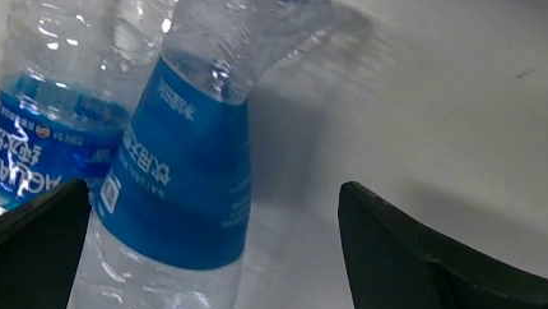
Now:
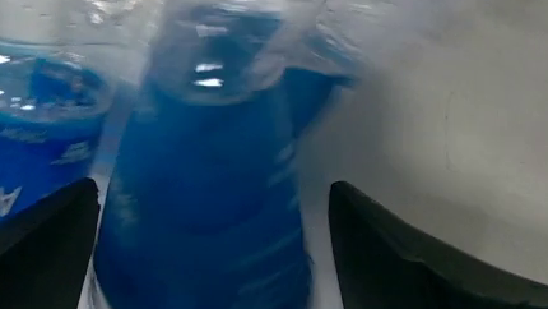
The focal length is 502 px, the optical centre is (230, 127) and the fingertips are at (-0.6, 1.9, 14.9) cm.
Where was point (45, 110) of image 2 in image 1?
[84, 122]
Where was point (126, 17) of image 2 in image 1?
[144, 64]
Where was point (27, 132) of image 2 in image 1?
[70, 136]
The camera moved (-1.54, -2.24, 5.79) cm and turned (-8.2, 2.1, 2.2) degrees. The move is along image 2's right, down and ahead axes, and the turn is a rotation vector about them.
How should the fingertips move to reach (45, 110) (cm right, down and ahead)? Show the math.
In image 1: (84, 122)
Lens distortion: small
Corrected for the turn = (84, 122) rotated by (8.2, -2.1, -2.2) degrees = (61, 55)
Disparity in y = 55 − 110 = -55 px
Pixels from centre = 55 − 127 = -72 px
Depth = (focal length × move down − pixels from centre × move ahead) / disparity = (502 × (-2.24) − (-72) × 5.79) / (-55) = (-1124.48 − (-416.88)) / (-55) = -707.6 / (-55) = 12.9 cm
Right of the camera = (x − centre x) × depth / focal length = (45 − 230) × 12.9 / 502 = -4.8 cm
Down from the camera = (y − centre y) × depth / focal length = (110 − 127) × 12.9 / 502 = -0.4 cm
From the fingertips = (right, down, depth) − fingertips = (-4.8, -0.4, 12.9) − (-0.6, 1.9, 14.9) = (-4.2, -2.3, -2.0) cm
Between the fingers? no
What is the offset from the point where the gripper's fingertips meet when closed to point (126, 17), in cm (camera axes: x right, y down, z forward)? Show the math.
In image 1: (144, 64)
Lens distortion: small, but the shift is too small to rely on once the turn is undone
Depth ≈ 16.8 cm
Right of the camera = (x − centre x) × depth / focal length = (126 − 230) × 16.8 / 502 = -3.5 cm
Down from the camera = (y − centre y) × depth / focal length = (17 − 127) × 16.8 / 502 = -3.7 cm
From the fingertips = (right, down, depth) − fingertips = (-3.5, -3.7, 16.8) − (-0.6, 1.9, 14.9) = (-2.9, -5.6, 1.9) cm
Between the fingers? no
